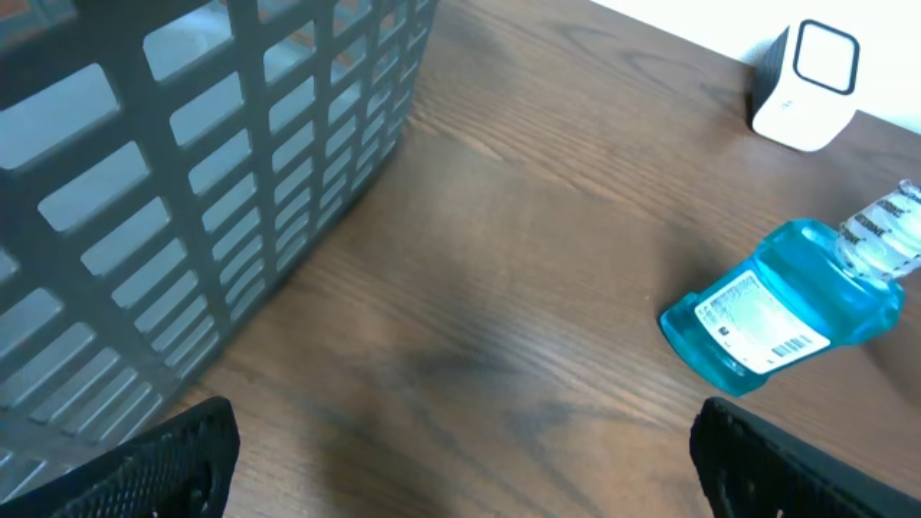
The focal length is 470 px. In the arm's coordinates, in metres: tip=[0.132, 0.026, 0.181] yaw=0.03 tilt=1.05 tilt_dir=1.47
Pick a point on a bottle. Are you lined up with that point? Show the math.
Bottle: pixel (810, 297)
Where the gripper would land if lowered vertically: (381, 511)
Gap right in the picture ≈ 0.216 m
Gap up in the picture ≈ 0.101 m
Picture right, in the arm's axes = (cos(yaw), sin(yaw)) = (cos(0.03), sin(0.03)) = (1.000, 0.030)
Picture up, in the arm's axes = (-sin(yaw), cos(yaw)) = (-0.030, 1.000)
Move = gap right · picture right + gap up · picture up = 0.216 · (1.000, 0.030) + 0.101 · (-0.030, 1.000) = (0.213, 0.107) m
New position = tip + move = (0.132, 0.026) + (0.213, 0.107) = (0.345, 0.133) m
Distance to move = √(0.213² + 0.107²) = 0.238 m
Lined up (within 0.02 m)? 0.238 ≥ 0.02, so no
